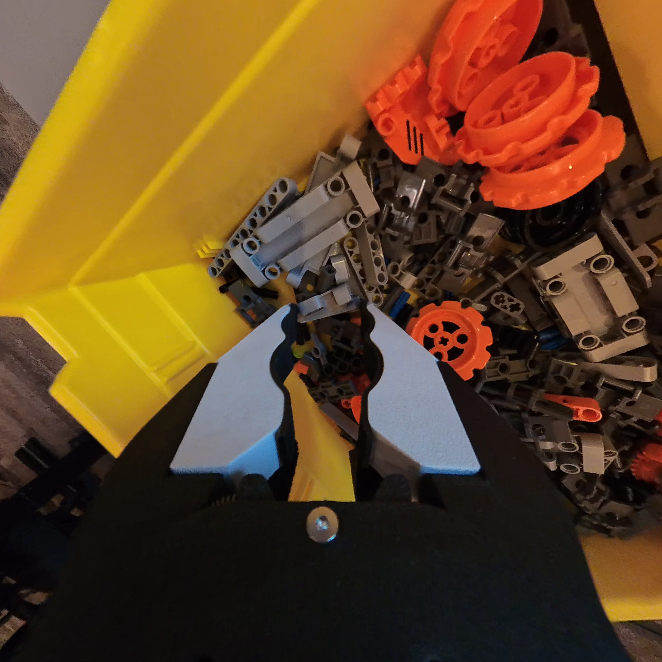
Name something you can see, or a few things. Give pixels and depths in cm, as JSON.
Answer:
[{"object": "small orange gear wheel", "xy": [448, 338], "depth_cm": 13.3}, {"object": "orange short link", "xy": [588, 408], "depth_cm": 12.3}, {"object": "light grey ribbed block", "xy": [304, 229], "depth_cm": 13.4}, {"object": "orange curved panel", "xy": [404, 114], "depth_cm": 11.4}, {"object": "holed grey beam", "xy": [250, 222], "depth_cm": 13.9}, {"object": "yellow bin", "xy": [150, 200], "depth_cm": 8.6}]

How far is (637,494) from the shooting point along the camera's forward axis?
146 millimetres

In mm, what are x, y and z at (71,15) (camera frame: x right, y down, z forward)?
(-128, -156, 137)

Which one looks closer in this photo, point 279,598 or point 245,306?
point 279,598

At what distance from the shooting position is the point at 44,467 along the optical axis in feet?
5.46

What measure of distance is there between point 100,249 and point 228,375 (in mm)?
62

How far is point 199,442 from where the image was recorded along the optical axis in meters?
0.07

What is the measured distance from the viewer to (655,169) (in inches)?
3.78

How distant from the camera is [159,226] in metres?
0.10

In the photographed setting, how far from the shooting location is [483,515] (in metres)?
0.06

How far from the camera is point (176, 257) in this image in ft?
0.44

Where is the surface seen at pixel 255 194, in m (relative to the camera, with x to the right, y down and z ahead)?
(-0.034, -0.061, 0.125)

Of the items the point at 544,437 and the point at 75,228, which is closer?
the point at 75,228

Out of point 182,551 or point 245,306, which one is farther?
point 245,306

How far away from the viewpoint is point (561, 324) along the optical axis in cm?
13.1

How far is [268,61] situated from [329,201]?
0.06m

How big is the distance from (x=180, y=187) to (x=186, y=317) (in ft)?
0.21

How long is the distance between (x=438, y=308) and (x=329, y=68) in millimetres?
100
